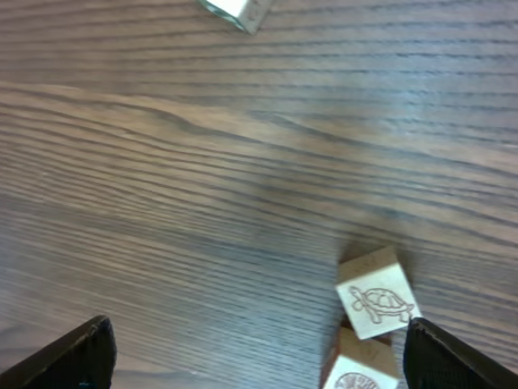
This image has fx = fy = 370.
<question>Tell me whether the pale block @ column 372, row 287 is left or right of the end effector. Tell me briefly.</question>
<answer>It's right for the pale block @ column 372, row 287.</answer>
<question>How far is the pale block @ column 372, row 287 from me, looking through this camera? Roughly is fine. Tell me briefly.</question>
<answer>The pale block @ column 372, row 287 sits about 7 in away.</answer>
